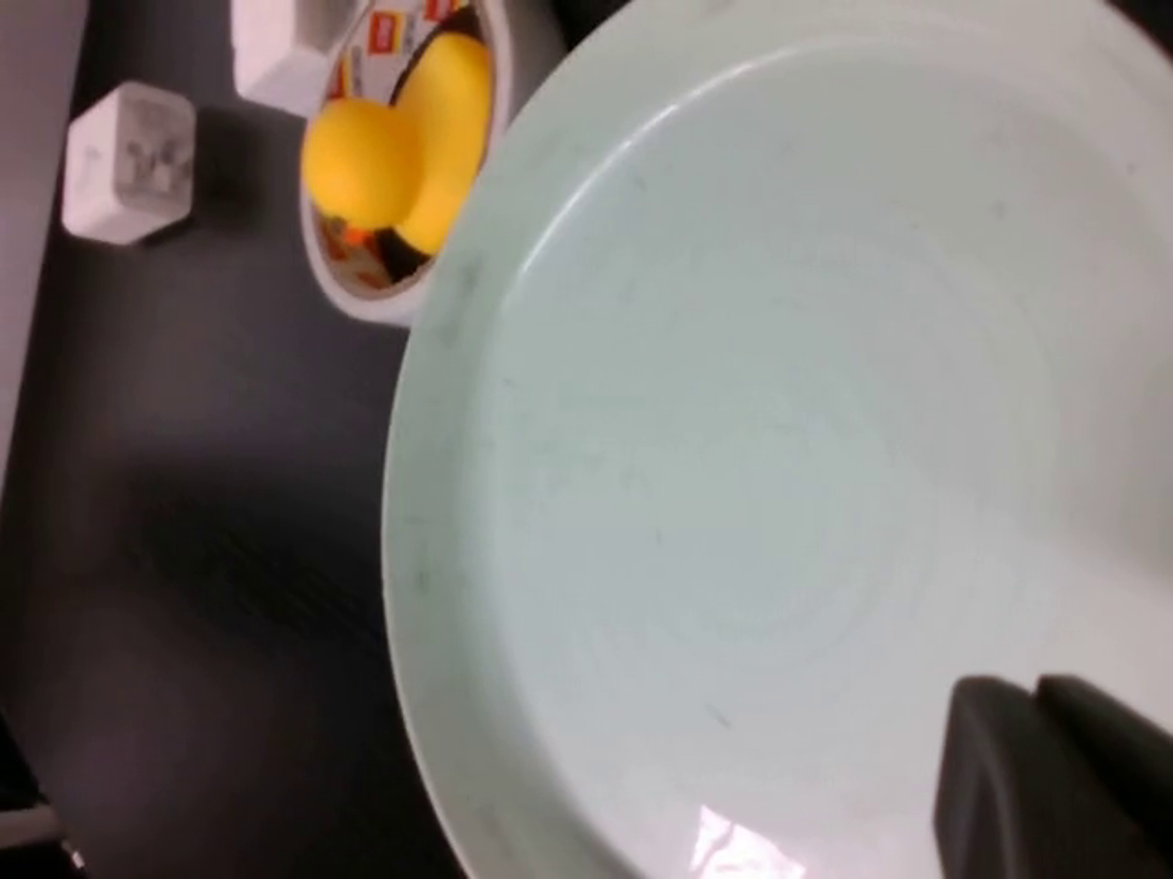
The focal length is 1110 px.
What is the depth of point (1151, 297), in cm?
17.0
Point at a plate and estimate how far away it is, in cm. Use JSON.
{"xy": [789, 440], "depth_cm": 21.6}
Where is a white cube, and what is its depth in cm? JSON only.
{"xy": [131, 156], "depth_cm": 40.3}
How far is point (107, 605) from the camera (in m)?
0.442
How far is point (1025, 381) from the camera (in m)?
0.183
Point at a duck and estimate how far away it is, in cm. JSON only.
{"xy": [393, 138], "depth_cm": 26.7}
